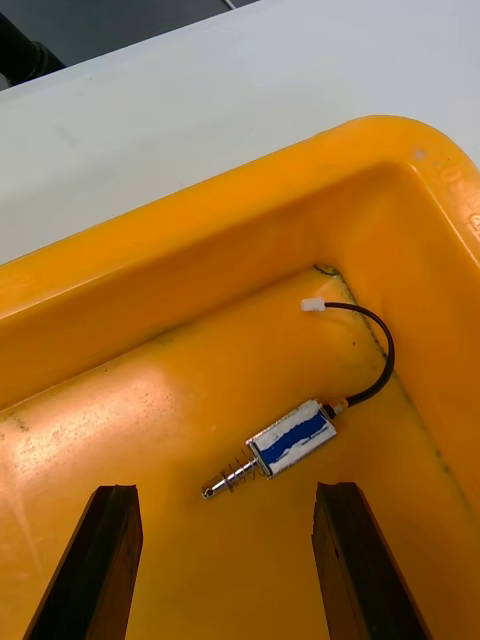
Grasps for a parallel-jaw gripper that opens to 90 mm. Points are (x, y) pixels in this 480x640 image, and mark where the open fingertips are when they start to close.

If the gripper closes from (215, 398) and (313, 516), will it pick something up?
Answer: Yes

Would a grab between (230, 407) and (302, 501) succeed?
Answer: Yes

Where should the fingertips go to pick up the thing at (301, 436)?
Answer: [[236, 408], [291, 499]]

